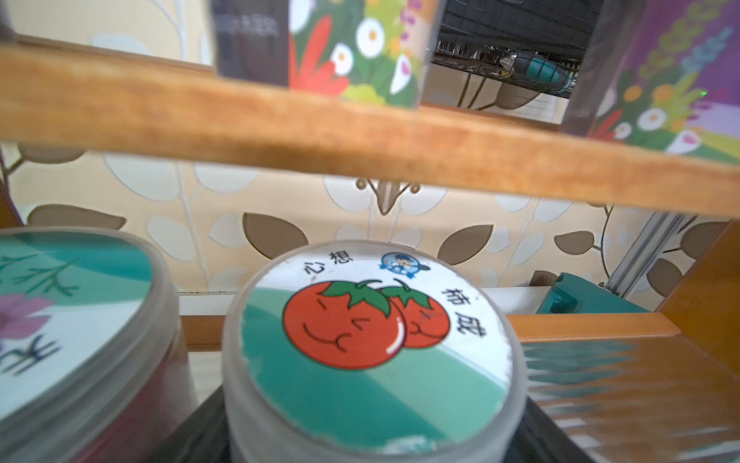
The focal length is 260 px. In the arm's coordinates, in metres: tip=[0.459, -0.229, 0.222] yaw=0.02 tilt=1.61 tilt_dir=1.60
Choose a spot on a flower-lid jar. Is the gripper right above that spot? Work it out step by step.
Flower-lid jar: at (73, 313)
Going straight down, the gripper lands at: (369, 377)
Error right in the picture ≈ -0.078 m
Error up in the picture ≈ -0.015 m, after correcting for the viewing angle (in raw pixels, the point is above the landing spot)
Picture right, in the arm's axes = (cos(yaw), sin(yaw)) = (cos(0.02), sin(0.02)) = (1.000, 0.020)
Picture up, in the arm's axes = (-sin(yaw), cos(yaw)) = (-0.020, 1.000)
Move = error right · picture right + error up · picture up = -0.078 · (1.000, 0.020) + (-0.015) · (-0.020, 1.000) = (-0.078, -0.017) m
Goal = tip + move = (0.459, -0.229) + (-0.078, -0.017) = (0.381, -0.246) m
Length of the move = √((-0.078)² + (-0.017)²) = 0.080 m
Lined up (within 0.02 m)? 0.080 ≥ 0.02, so no
